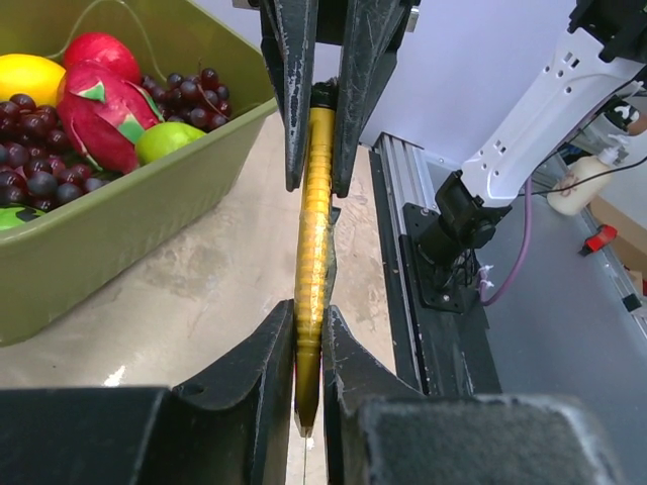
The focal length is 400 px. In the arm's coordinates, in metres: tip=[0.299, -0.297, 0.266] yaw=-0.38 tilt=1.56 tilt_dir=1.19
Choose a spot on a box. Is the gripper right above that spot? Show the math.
Box: pixel (57, 258)
Where the gripper would land: (308, 310)
Error right in the image ≈ -0.130 m
Error up in the image ≈ 0.083 m
Image right, in the arm's axes = (cos(yaw), sin(yaw)) = (cos(-0.38), sin(-0.38)) = (0.929, -0.371)
Image up, in the arm's axes = (-sin(yaw), cos(yaw)) = (0.371, 0.929)
Move = error right * image right + error up * image up = -0.130 * (0.929, -0.371) + 0.083 * (0.371, 0.929) = (-0.090, 0.125) m
Goal = tip + move = (0.299, -0.297) + (-0.090, 0.125) = (0.209, -0.172) m
Length of the move = sqrt((-0.090)^2 + 0.125^2) = 0.154 m
Lined up (within 0.02 m)? 0.154 >= 0.02, so no
